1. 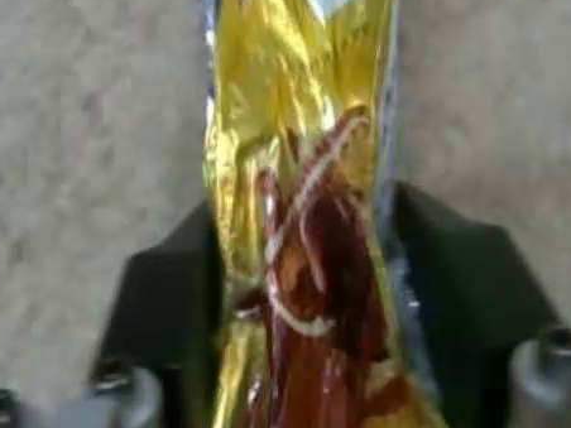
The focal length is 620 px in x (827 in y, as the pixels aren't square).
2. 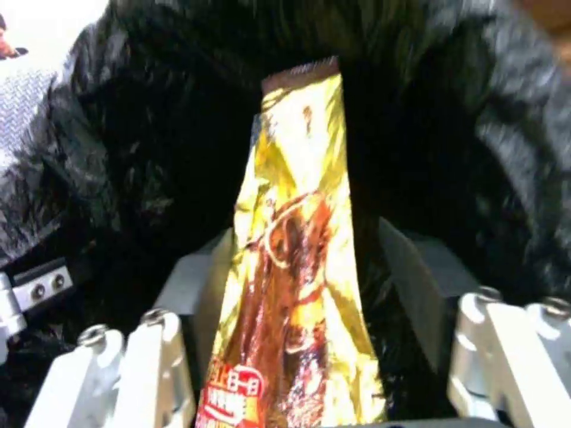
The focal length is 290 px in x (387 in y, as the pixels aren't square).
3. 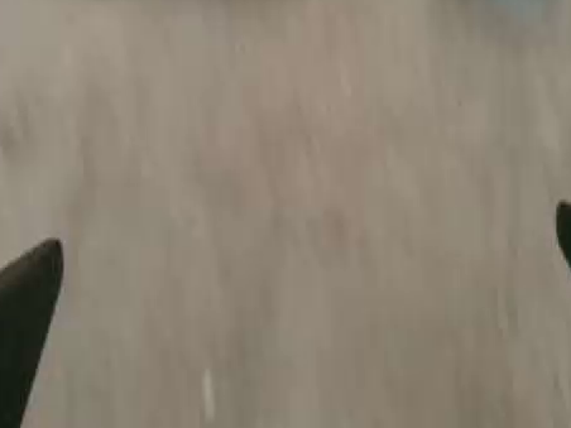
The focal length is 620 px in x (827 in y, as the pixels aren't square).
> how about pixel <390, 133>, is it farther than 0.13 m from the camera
Yes.
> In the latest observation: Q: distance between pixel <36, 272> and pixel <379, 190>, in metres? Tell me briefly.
approx 0.221 m
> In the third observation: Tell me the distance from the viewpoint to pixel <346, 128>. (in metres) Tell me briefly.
Roughly 0.324 m from the viewpoint.
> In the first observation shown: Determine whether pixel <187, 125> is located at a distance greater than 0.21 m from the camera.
No.
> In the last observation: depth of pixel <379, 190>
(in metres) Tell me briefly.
About 0.314 m.
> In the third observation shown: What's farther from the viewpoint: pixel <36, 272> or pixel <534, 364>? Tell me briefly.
Looks like pixel <534, 364>.
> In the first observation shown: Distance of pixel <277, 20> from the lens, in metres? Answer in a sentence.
It's roughly 0.116 m from the lens.
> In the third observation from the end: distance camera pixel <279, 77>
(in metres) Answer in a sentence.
It's about 0.114 m away.
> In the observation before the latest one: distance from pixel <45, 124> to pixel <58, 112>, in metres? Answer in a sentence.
It's about 0.009 m.
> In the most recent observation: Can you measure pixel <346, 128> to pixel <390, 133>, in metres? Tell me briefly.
Around 0.022 m.
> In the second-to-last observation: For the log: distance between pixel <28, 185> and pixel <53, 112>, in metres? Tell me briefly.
Estimated: 0.038 m.
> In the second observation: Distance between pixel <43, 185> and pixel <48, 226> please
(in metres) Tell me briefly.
Best guess: 0.020 m.
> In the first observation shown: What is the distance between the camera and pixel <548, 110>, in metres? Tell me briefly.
Looks like 0.133 m.
